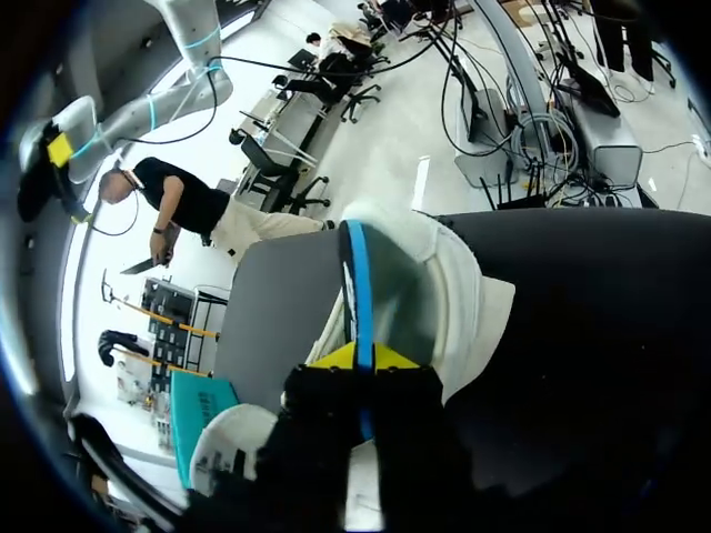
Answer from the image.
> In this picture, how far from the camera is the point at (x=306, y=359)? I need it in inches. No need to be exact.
11 in
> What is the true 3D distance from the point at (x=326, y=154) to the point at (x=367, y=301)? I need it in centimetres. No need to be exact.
286 cm
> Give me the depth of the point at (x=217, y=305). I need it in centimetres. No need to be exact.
258 cm
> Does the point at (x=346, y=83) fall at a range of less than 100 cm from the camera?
no
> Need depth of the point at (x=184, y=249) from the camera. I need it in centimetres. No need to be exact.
227 cm
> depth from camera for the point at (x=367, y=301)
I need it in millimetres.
98 mm
